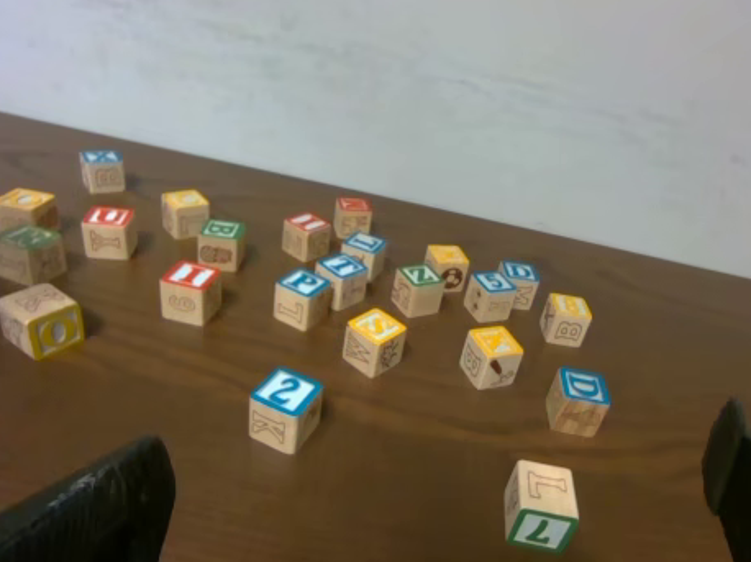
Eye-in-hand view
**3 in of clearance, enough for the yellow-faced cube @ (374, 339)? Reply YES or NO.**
YES

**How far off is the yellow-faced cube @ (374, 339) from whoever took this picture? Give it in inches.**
~13.5 in

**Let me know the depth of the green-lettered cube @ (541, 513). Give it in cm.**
~26.1 cm

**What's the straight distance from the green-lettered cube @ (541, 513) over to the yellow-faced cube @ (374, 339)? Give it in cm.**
~14.5 cm

